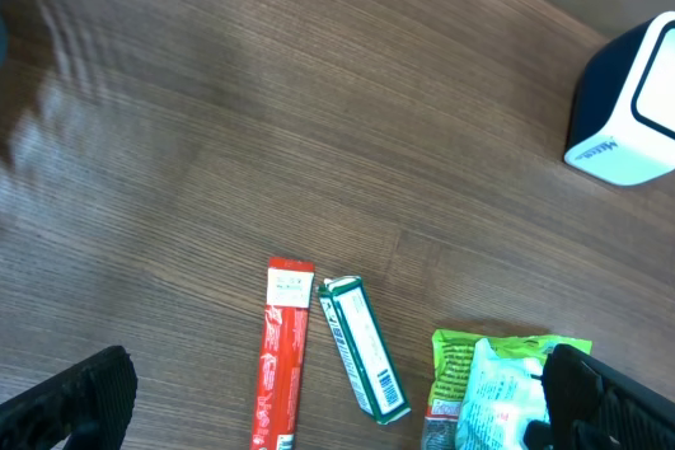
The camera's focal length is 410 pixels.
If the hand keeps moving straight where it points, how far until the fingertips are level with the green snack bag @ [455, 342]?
~6.6 in.

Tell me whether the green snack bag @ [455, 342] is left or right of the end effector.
Right.

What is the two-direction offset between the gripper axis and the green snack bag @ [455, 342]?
3.4 in to the right / 5.7 in down.

